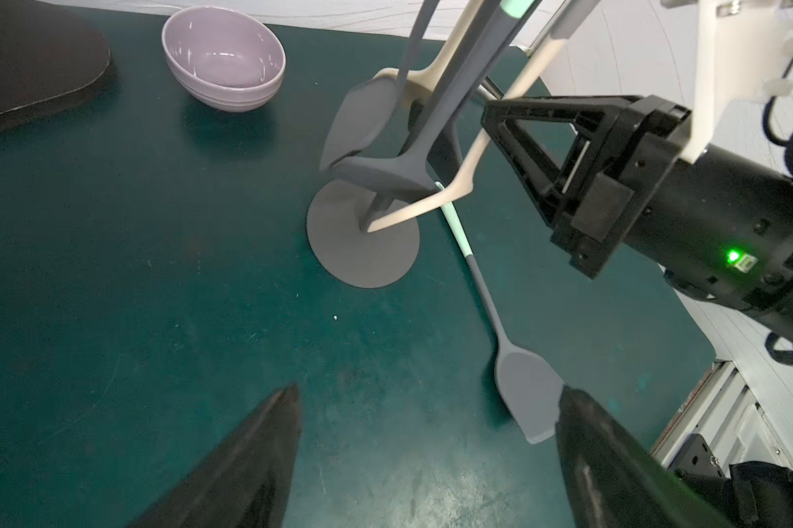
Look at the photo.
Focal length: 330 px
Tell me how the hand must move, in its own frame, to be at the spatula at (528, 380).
The hand-frame displacement from the fingertips to the spatula at (528, 380) is 11.7 cm to the right, 24.5 cm down and 20.7 cm forward.
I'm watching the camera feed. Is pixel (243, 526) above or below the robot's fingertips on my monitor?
In the image, pixel (243, 526) is below the robot's fingertips.
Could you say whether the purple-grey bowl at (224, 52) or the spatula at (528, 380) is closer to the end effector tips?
The spatula is the nearer one.
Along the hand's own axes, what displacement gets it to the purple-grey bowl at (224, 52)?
The gripper should go 23.9 cm to the left, 7.7 cm up and 37.0 cm forward.
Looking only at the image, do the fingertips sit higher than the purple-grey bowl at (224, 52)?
No.
